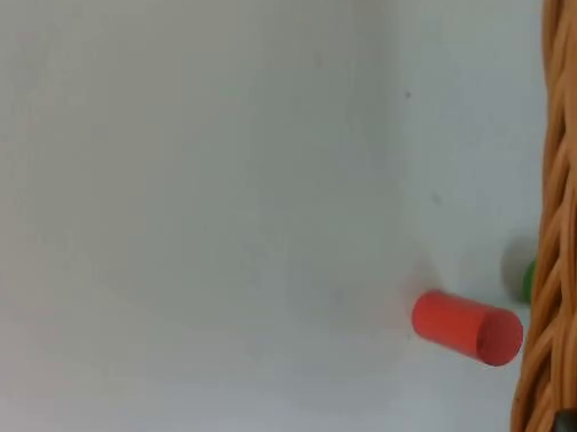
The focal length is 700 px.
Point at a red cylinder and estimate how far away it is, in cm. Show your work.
Location: (486, 332)
Edge pixels: (457, 351), (476, 303)
Size in the image = √((476 - 457)² + (351 - 303)²) = 52 px
True size ≈ 2.7 cm
Distance = focal length × true size / size in the image = 700 × 2.7 / 52 = 36.3 cm
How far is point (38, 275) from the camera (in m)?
0.312
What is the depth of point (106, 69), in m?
0.317
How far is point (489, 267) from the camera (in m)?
0.422
